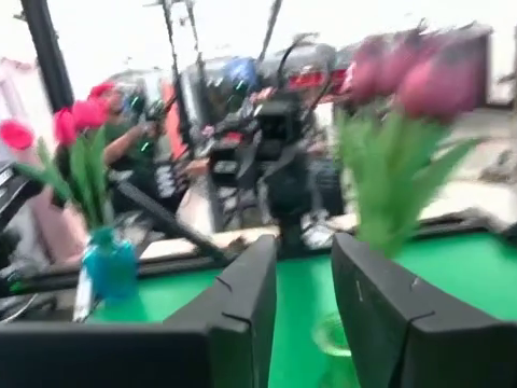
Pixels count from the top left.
Operator: Would a gripper moving from the green vase at pixel column 329, row 330 to the small blue vase at pixel column 109, row 253 need to go rightward in the frame?
Robot: no
Operator: Suppose the green vase at pixel column 329, row 330 and the small blue vase at pixel column 109, row 253 swapped spots. In the image, which side of the small blue vase at pixel column 109, row 253 would the green vase at pixel column 329, row 330 then be on: left or right?
Robot: left
